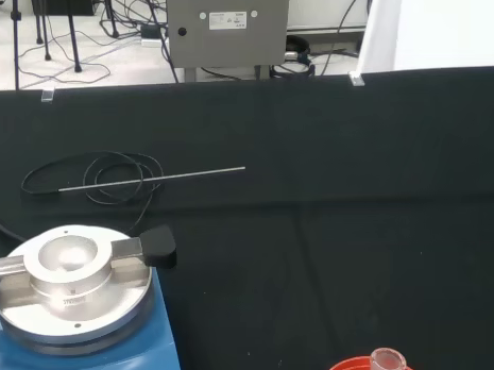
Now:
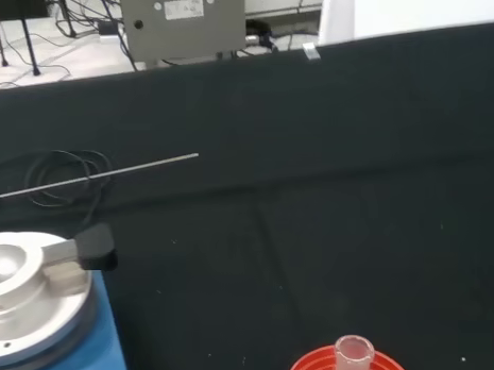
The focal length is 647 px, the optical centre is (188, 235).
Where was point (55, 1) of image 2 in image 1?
[101, 1]
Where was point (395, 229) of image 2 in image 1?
[427, 255]
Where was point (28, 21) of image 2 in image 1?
[74, 19]
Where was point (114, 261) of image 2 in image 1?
[174, 260]
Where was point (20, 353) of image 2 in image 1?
[88, 334]
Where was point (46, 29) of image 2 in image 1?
[90, 27]
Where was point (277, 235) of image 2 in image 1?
[316, 251]
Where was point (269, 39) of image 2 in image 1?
[307, 57]
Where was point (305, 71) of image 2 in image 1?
[347, 99]
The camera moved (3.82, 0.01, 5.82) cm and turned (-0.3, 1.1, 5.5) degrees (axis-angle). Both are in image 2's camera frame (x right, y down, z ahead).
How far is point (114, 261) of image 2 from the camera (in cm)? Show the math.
Same point in image 1: (174, 260)
Lens distortion: small
Corrected for the turn = (174, 260) rotated by (0.3, -1.1, -5.5) degrees = (164, 258)
Parallax in x = 164 − 114 = 50 px
Pixels from centre = 164 − 188 = -24 px
Depth = (focal length × move right − pixels from centre × move ahead) / parallax = (647 × 3.82 − (-24) × 5.82) / 50 = (2471.54 − (-139.68)) / 50 = 2611.22 / 50 = 52.2 cm
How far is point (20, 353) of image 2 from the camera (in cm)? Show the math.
Same point in image 1: (88, 334)
Lens distortion: small
Corrected for the turn = (88, 334) rotated by (0.3, -1.1, -5.5) degrees = (85, 341)
Parallax in x = 85 − 20 = 65 px
Pixels from centre = 85 − 188 = -103 px
Depth = (focal length × move right − pixels from centre × move ahead) / parallax = (647 × 3.82 − (-103) × 5.82) / 65 = (2471.54 − (-599.46)) / 65 = 3071 / 65 = 47.2 cm
